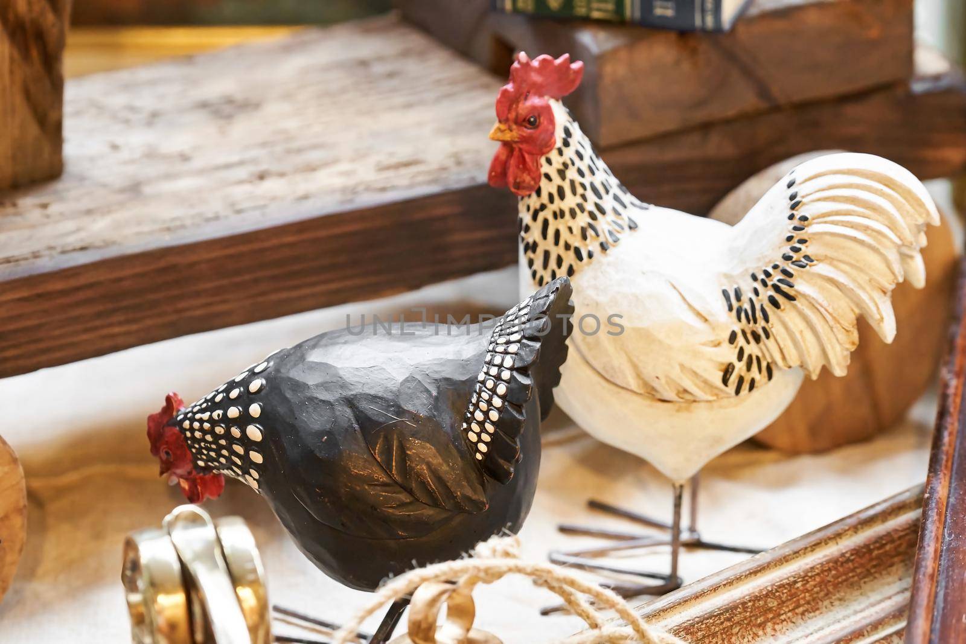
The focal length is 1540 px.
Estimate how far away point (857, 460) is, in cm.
92.0
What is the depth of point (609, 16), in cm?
85.5
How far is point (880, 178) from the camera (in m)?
0.694
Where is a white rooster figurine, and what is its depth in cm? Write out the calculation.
Position in the image: (698, 281)
Edges: (492, 184), (891, 339)
Size in the image = sqrt((891 - 492)^2 + (339 - 184)^2) = 428 px
Actual size: about 20.0 cm
Distance = focal length * actual size / size in the image = 1540 * 20.0 / 428 = 72.0 cm
